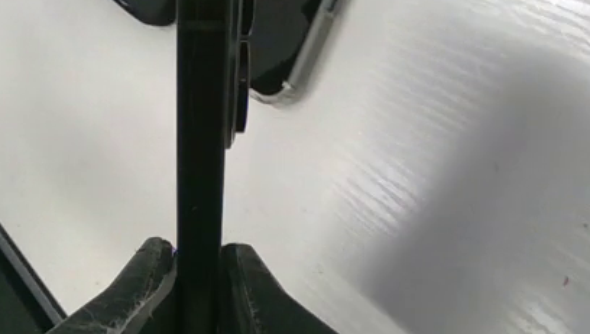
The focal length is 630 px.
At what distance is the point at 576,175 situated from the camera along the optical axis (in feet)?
0.657

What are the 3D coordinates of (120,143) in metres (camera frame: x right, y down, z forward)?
(-0.096, -0.013, 0.333)

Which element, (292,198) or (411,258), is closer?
(411,258)

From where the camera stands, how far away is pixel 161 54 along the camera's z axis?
31.3 centimetres

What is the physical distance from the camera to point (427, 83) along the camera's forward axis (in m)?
0.228

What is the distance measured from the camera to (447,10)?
0.735 ft

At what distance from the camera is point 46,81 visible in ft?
1.244

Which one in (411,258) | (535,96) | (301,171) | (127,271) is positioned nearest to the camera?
(127,271)

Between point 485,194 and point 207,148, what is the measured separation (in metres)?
0.139

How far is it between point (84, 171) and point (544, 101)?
0.250 metres

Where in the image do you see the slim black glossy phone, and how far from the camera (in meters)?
[206,45], 0.091 meters

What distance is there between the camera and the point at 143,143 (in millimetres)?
322

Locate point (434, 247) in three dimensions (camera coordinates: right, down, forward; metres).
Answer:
(0.048, 0.028, 0.227)

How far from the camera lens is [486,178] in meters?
0.216

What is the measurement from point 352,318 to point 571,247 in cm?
8.4

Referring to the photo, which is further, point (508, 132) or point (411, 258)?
point (411, 258)

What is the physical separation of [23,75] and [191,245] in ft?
1.117

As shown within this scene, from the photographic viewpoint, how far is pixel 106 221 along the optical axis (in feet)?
1.124
